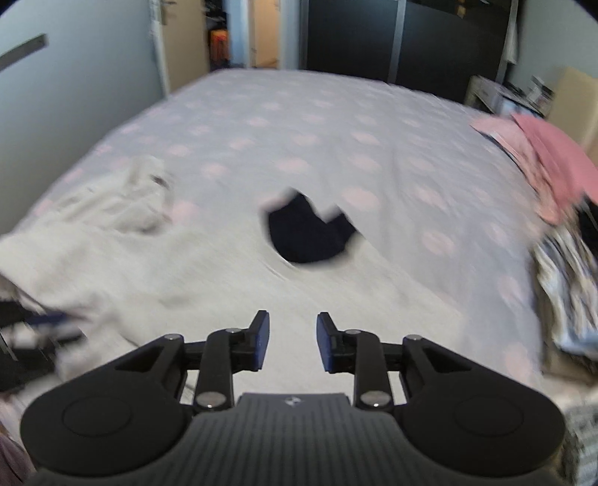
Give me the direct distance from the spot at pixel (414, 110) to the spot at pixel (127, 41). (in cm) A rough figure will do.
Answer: 181
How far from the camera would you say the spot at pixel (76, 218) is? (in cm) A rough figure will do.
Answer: 44
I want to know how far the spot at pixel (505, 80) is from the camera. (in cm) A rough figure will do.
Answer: 147
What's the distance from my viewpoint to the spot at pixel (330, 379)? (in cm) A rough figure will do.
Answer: 32
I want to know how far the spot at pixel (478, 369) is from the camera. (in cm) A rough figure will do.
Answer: 6
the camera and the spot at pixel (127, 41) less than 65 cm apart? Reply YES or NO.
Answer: NO
